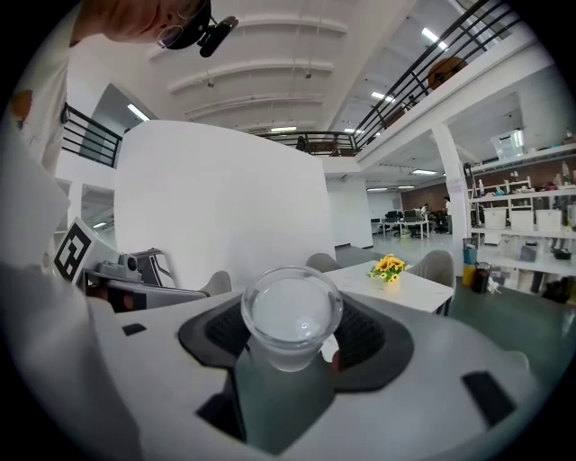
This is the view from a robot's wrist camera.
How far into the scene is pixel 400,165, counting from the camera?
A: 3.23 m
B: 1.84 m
A

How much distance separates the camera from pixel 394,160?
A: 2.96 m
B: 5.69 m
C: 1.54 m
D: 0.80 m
A

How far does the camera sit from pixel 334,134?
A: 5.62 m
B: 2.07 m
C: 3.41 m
C

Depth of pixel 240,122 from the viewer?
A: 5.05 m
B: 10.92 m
A

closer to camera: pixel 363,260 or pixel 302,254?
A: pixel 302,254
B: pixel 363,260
A

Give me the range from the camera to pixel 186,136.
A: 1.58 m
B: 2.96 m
A

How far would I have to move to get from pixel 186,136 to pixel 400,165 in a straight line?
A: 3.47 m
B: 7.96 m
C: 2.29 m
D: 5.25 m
D

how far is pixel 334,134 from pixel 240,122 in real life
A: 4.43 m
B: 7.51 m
A

